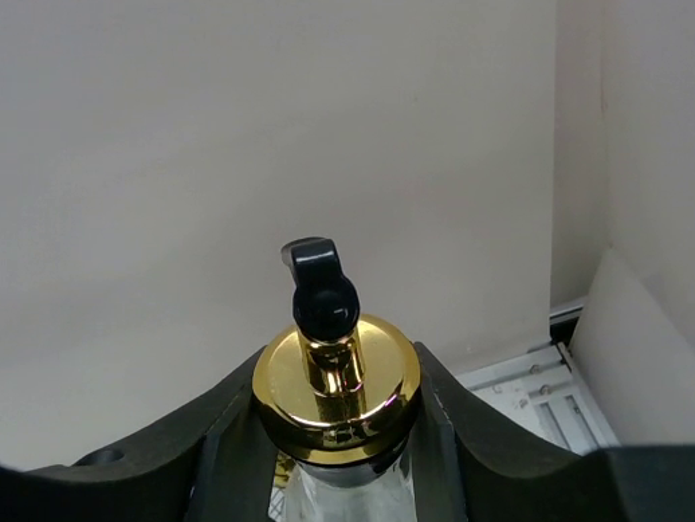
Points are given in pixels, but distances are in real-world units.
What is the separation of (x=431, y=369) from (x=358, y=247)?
1.246ft

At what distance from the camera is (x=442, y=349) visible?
0.62 meters

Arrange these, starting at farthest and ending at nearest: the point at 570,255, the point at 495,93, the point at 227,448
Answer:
the point at 570,255 > the point at 495,93 > the point at 227,448

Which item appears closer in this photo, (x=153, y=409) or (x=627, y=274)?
(x=627, y=274)

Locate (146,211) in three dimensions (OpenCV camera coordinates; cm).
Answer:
(-16.1, -3.9, 43.2)

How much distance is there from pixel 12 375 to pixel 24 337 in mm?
60

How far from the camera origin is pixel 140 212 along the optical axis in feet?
1.41

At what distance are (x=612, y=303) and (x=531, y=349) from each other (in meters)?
0.14

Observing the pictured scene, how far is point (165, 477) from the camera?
0.06m

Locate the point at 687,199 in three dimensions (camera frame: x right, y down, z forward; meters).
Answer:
(0.234, -0.043, 0.357)

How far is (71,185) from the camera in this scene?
40.5 centimetres

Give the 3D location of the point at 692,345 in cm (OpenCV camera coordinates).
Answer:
(27.3, 6.7, 40.5)

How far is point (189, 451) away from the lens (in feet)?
0.25

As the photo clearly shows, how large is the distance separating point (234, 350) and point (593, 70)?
1.388ft

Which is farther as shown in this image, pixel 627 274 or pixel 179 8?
pixel 627 274

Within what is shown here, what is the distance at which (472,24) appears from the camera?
1.240 ft

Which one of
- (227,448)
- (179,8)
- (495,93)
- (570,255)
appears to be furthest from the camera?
(570,255)

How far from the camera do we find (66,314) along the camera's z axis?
19.21 inches

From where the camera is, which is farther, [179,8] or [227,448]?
[179,8]

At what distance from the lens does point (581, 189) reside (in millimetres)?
494

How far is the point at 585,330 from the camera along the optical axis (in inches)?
24.11

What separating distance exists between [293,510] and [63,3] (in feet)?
1.07

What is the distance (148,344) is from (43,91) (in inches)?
10.26
